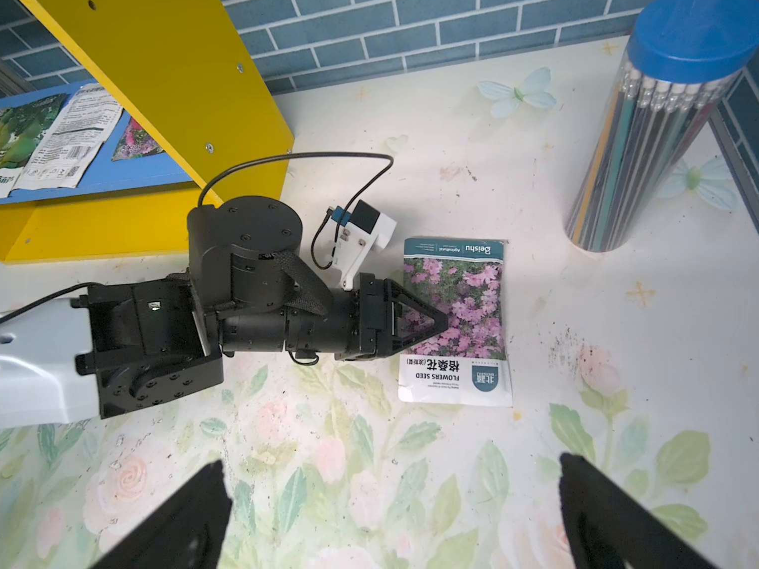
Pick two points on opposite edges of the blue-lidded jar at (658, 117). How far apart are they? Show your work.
True size ≈ 6.6 cm
Edges: (613, 86), (692, 140)
Size in pixels = sqrt((692 - 613)^2 + (140 - 86)^2) = 96 px
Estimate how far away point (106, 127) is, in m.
0.425
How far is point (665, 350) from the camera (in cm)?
31.9
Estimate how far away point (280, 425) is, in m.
0.367
